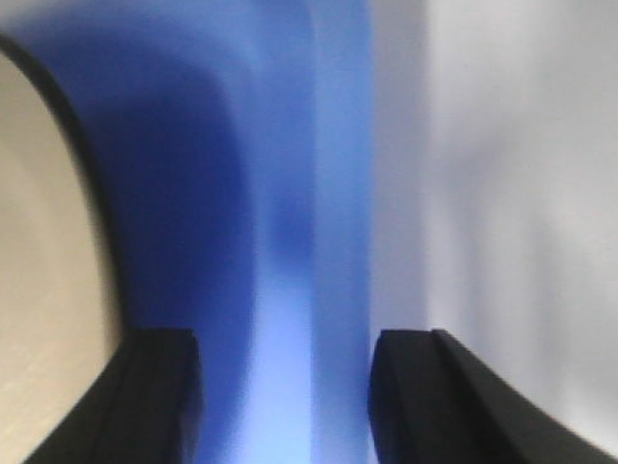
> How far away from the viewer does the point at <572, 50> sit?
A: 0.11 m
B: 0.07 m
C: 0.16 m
C: 0.16 m
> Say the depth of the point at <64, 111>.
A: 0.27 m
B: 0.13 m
B: 0.13 m
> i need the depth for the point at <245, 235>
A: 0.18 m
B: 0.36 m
A: 0.18 m
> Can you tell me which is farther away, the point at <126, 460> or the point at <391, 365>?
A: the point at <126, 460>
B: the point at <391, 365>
B: the point at <391, 365>
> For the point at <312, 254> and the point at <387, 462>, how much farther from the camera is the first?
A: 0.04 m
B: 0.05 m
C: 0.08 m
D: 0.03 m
C: 0.08 m
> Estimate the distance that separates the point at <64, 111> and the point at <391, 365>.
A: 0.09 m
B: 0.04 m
A: 0.09 m
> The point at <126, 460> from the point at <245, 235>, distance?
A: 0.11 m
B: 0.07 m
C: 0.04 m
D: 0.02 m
A: 0.11 m
